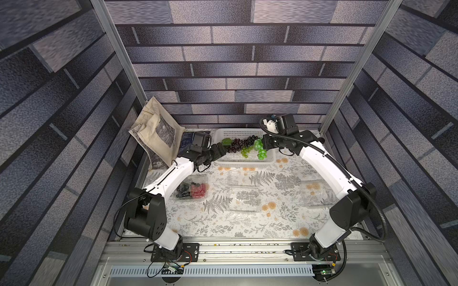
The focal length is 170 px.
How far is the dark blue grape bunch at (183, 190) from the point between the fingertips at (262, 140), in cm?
46.8
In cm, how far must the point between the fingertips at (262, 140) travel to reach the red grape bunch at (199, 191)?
40.6
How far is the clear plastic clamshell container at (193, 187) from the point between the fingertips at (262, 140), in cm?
42.4
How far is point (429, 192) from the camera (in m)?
0.59
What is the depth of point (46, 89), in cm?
51.1
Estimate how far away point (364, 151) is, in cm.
88.1
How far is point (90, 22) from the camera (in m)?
0.68
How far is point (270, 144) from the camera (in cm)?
73.7
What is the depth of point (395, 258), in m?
0.72
